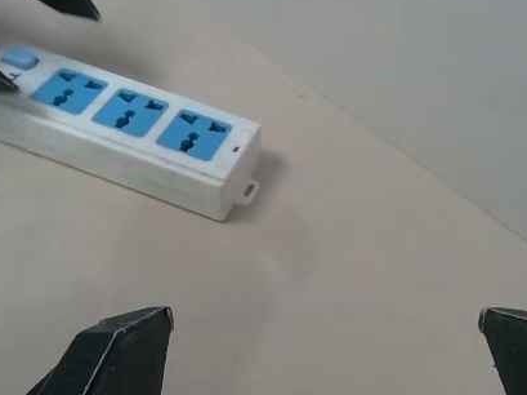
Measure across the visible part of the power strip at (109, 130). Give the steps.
Real span ≈ 6.4 cm
Endpoints: (94, 173), (128, 79)
Span in pixels = sqrt((128 - 94)^2 + (173 - 79)^2) = 100 px
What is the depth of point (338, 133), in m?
0.366
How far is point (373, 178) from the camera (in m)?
0.345
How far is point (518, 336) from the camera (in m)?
0.089
